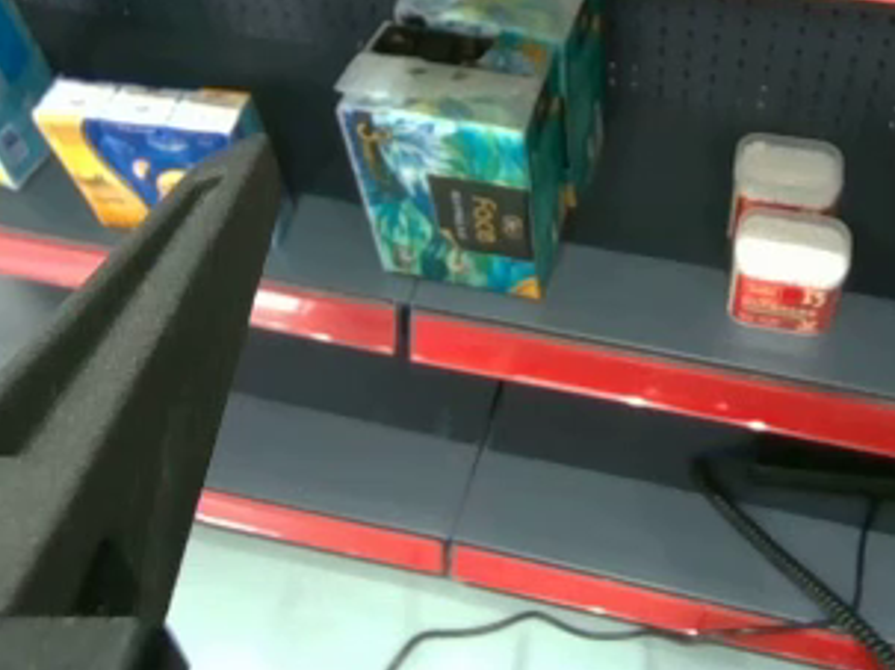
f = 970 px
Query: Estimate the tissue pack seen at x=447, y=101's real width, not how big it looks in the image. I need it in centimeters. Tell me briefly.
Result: Around 14.5 cm, I'd say.
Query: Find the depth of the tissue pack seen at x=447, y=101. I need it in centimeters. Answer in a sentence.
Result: I'd estimate 62.0 cm.
